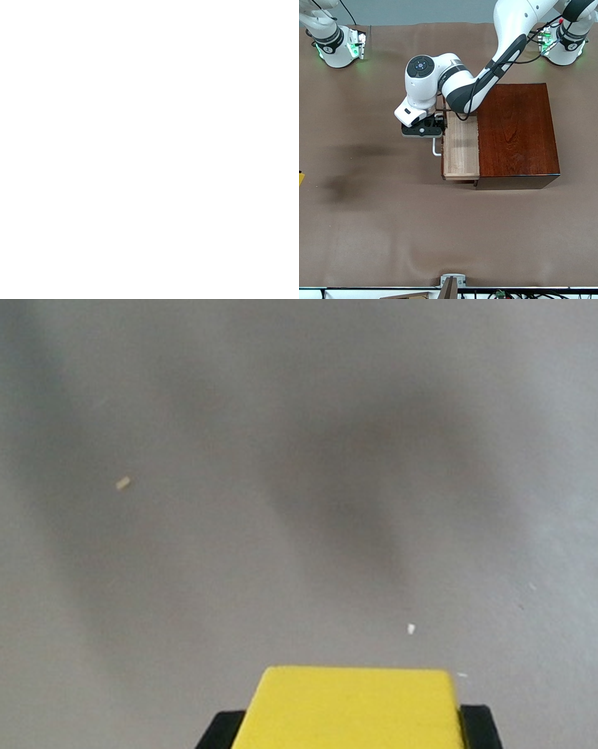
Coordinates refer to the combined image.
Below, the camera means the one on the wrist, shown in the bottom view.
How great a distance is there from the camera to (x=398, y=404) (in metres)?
0.307

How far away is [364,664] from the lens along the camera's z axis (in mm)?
328

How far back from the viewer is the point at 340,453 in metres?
0.318

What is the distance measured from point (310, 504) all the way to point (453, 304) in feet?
0.390

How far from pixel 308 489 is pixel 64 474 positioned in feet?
0.444

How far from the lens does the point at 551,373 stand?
0.283 meters

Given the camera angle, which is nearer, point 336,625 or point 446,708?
point 446,708

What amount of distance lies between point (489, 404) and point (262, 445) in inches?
4.52

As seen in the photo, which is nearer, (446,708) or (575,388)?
(446,708)

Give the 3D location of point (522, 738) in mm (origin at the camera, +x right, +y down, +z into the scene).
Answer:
(111, 107, 309)

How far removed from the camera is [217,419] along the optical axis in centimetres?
33.5

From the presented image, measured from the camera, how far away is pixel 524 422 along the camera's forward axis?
0.950ft

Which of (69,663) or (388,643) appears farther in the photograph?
(69,663)

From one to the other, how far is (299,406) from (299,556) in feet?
0.249

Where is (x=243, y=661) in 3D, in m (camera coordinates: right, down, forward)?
(-0.028, 0.072, 0.348)

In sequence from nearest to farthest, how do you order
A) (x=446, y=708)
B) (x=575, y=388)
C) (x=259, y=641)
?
(x=446, y=708), (x=575, y=388), (x=259, y=641)

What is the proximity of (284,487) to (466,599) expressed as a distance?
0.350 ft

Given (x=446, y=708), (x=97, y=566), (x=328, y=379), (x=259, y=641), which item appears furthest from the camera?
(x=97, y=566)

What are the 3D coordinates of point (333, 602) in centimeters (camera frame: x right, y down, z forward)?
(1.8, 3.9, 32.9)

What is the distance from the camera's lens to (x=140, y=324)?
0.341 meters

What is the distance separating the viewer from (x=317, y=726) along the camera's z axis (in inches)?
5.63

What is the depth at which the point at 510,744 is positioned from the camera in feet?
1.021

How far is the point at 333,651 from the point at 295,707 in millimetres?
184
